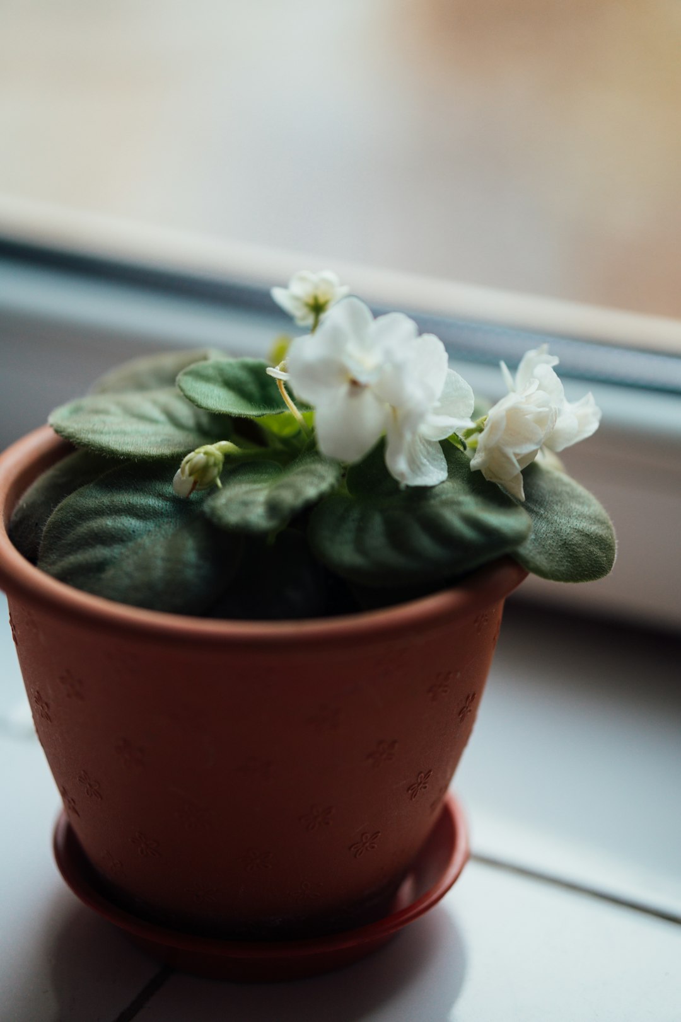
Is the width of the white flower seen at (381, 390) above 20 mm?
Yes
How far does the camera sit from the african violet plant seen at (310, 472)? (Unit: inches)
12.9 in.
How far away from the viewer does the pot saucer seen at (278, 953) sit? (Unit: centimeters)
It's 34.8 cm away.
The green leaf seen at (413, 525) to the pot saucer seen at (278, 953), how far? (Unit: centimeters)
11.8 cm or so.
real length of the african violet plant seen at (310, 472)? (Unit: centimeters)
Estimated 14.1 cm.
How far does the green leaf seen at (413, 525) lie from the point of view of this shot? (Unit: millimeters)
It's 321 mm away.
